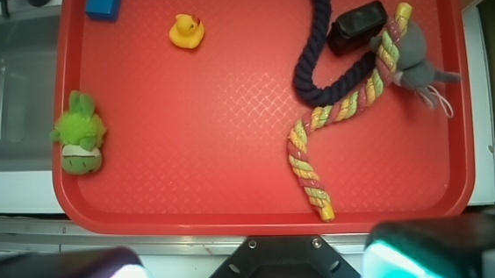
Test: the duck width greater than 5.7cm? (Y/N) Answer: N.
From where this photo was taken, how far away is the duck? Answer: About 27.5cm.
